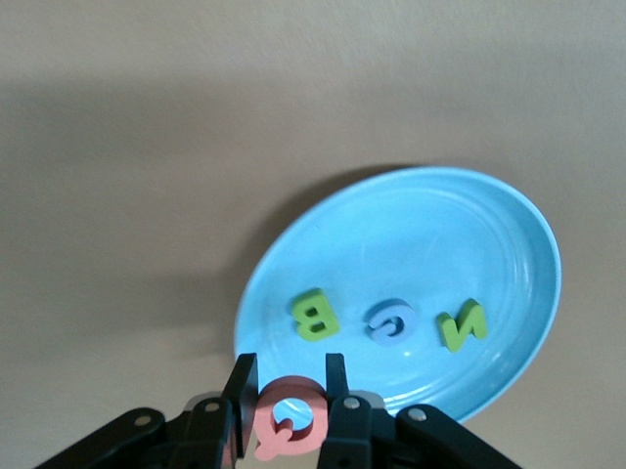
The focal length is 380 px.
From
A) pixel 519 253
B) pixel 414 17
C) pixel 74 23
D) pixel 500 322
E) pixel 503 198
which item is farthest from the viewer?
pixel 500 322

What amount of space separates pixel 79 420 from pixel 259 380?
0.124 metres

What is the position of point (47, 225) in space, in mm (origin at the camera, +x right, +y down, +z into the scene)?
(-134, -5, 188)

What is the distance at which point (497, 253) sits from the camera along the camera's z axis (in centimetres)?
23.3

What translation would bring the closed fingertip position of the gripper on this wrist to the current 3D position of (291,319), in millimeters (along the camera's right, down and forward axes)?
(-3, -10, 65)

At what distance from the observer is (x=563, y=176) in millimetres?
227

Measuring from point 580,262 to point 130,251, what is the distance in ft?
0.938

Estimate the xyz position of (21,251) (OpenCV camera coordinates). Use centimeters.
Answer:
(-15.0, 0.8, 19.1)

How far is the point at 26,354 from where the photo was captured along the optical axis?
215 mm

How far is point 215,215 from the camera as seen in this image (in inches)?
7.89

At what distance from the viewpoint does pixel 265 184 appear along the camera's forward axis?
19.8cm

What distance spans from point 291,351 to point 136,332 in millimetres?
93

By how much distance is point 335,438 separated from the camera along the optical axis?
0.094 m

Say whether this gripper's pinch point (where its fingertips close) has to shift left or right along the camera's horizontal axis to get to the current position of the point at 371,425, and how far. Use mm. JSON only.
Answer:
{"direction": "right", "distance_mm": 27}

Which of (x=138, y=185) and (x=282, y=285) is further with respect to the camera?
(x=282, y=285)

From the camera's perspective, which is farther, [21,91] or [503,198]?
[503,198]

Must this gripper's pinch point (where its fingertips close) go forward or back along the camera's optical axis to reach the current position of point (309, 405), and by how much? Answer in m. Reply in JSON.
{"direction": "back", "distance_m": 0.022}

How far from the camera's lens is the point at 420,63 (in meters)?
0.187

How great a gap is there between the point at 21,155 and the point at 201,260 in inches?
3.78

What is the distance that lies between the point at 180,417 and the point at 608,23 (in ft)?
0.877

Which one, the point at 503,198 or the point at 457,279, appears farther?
the point at 457,279

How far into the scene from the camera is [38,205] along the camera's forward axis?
184 millimetres

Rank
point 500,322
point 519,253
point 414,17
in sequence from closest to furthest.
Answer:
point 414,17, point 519,253, point 500,322

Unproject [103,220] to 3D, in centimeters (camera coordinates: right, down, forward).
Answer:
(-10.8, -0.8, 19.2)

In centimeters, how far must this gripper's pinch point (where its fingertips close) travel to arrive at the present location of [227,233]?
8.3

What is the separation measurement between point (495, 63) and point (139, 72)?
17.4cm

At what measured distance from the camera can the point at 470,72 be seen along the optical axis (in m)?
0.193
